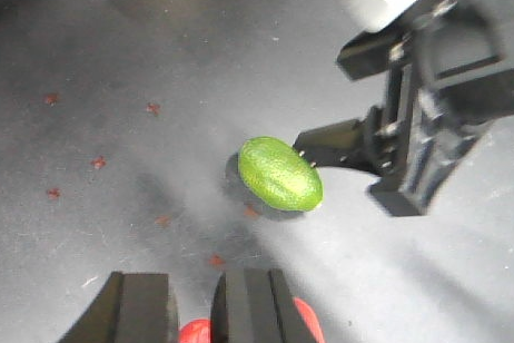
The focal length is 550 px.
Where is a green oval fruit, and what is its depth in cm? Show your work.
Pixel: (278, 176)
Edges: (245, 142), (311, 208)
Size in pixels = √((311 - 245)² + (208 - 142)²) = 93 px
Physical size ≈ 8.0 cm
Depth = focal length · physical size / size in pixels = 550 · 8.0 / 93 = 47.3 cm
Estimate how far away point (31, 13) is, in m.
0.54
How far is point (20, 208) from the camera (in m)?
0.48
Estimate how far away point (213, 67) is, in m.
0.54
